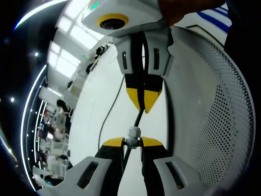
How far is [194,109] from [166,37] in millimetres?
246

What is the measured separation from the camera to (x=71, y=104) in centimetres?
133.4

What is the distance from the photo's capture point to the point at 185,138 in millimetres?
206

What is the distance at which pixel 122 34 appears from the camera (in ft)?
0.303

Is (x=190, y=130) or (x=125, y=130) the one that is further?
(x=125, y=130)

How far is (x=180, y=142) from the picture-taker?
0.213 m

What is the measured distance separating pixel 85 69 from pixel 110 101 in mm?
1301

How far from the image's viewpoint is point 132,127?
0.118 metres

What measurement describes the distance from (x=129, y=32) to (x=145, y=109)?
11.2 centimetres

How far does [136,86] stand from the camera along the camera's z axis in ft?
0.414

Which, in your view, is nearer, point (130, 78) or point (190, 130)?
point (130, 78)

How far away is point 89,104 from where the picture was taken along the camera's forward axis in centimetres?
72.8

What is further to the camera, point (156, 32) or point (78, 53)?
point (78, 53)

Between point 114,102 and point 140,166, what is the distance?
0.362 m

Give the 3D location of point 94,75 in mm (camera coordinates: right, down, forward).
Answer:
(-496, -299, 1025)

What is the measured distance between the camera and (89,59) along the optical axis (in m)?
1.567

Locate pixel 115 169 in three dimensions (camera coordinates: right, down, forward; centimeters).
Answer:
(-1.3, 5.7, 5.1)
